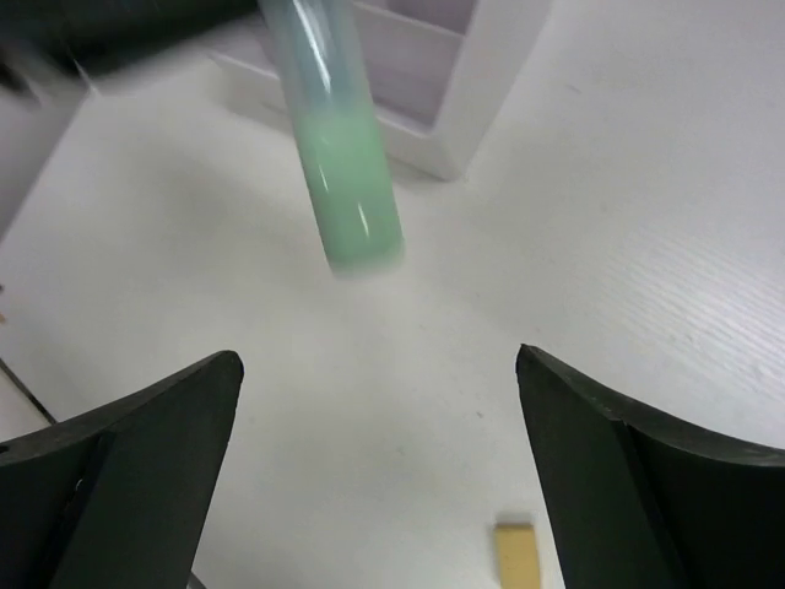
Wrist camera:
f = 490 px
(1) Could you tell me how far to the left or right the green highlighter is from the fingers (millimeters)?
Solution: 15 mm to the left.
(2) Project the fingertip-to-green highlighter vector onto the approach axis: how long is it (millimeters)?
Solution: 52 mm.
